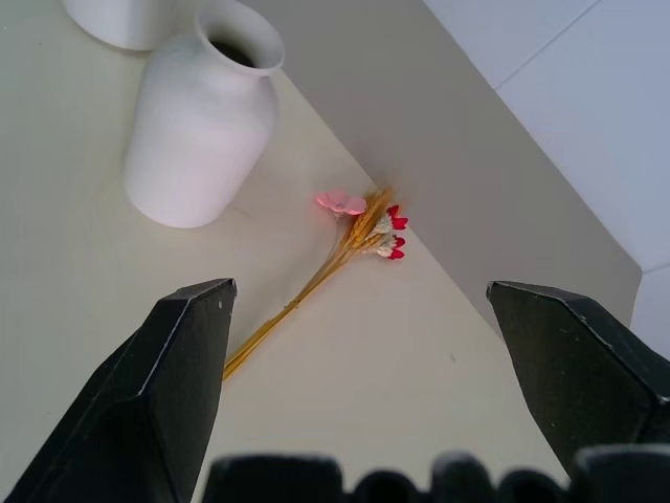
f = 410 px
[request] Tell which is farther away: the surface at column 333, row 184 or the surface at column 648, row 284. Tell me briefly.
[reply] Farther: the surface at column 648, row 284
[request] Give me the direct distance from the surface at column 354, row 255 to the surface at column 129, row 178. A rough figure will do. Tell me briefly.
[reply] Looks like 0.21 metres.
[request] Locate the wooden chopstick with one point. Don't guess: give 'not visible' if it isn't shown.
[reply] not visible
